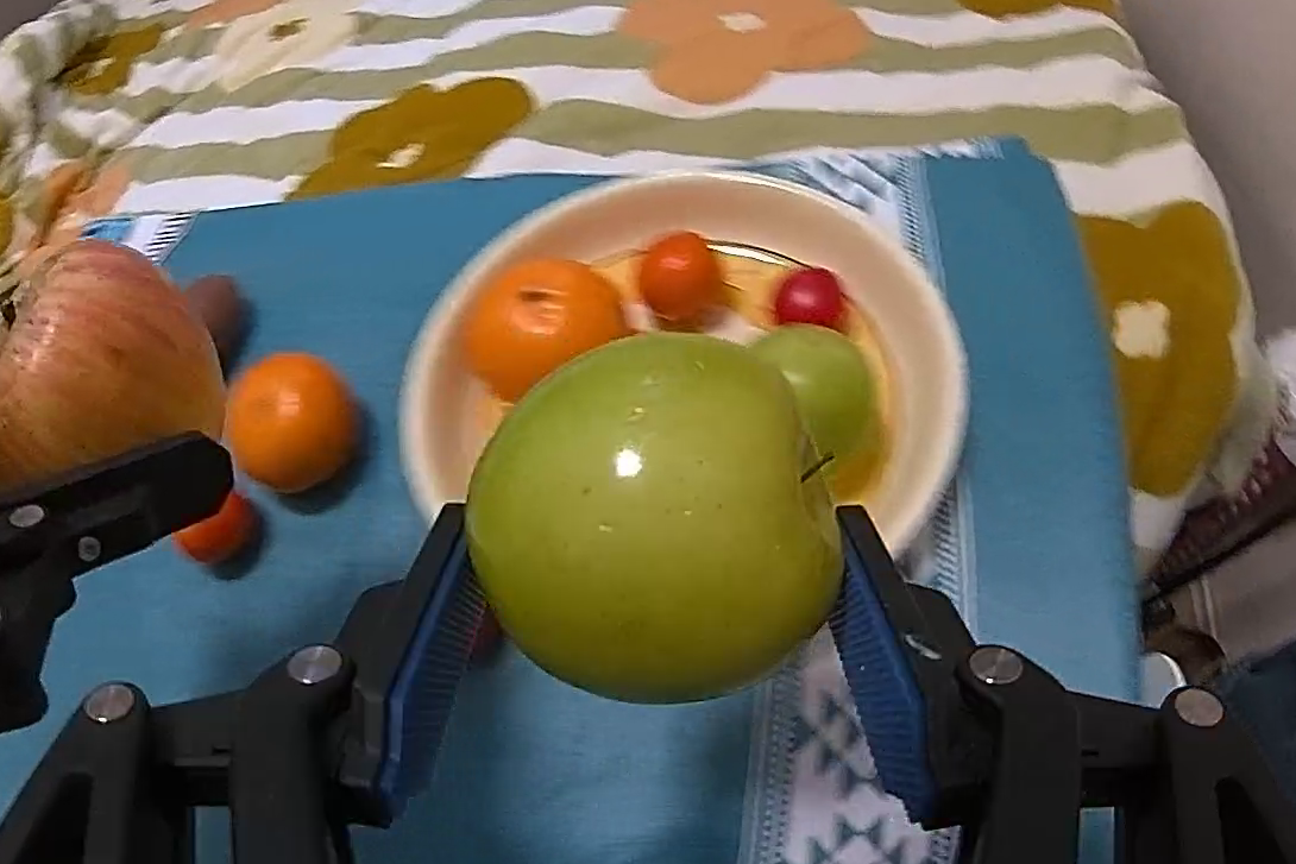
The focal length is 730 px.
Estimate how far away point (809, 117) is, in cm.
67.1
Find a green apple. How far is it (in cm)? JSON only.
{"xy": [656, 517], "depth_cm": 8.1}
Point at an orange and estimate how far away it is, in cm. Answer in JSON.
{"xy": [289, 417], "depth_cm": 25.6}
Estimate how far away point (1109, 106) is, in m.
0.580
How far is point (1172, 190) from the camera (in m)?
0.499
